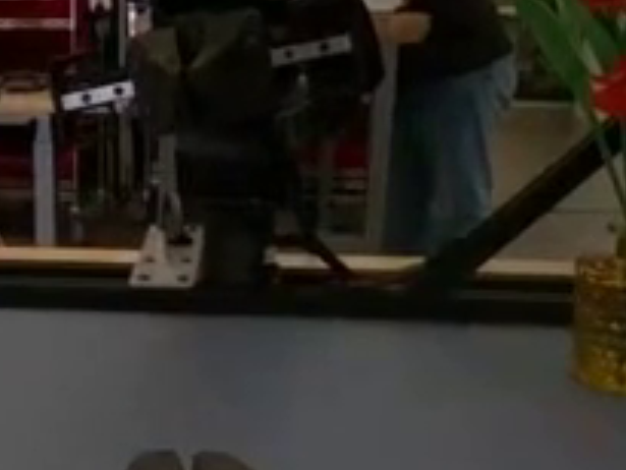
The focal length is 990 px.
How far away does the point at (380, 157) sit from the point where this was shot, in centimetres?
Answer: 312.0 centimetres
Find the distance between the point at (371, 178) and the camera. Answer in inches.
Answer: 124.5 inches
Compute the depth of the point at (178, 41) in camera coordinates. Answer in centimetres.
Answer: 58.4 centimetres
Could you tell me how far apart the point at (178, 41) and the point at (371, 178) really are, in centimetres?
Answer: 259.0 centimetres
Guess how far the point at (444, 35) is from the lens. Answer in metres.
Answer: 2.959 metres
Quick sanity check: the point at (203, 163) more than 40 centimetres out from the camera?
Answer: yes
